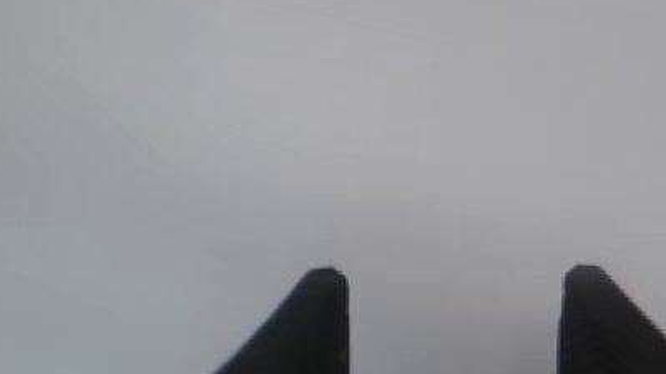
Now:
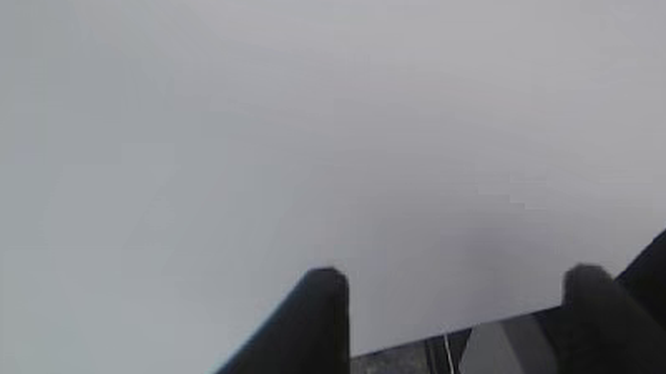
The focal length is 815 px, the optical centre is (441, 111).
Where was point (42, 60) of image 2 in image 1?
[77, 249]
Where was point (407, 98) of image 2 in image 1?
[423, 259]
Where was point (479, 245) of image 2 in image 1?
out of view
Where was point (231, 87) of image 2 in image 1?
[254, 261]
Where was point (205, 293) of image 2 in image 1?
out of view
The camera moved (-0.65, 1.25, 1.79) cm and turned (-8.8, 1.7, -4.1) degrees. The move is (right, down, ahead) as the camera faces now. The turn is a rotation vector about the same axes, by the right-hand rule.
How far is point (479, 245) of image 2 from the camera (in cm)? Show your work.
In image 1: out of view, so can't triangulate
Depth by eye ≈ 32.5 cm
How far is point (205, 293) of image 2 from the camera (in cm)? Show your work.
In image 1: out of view, so can't triangulate
Depth by eye ≈ 31.9 cm
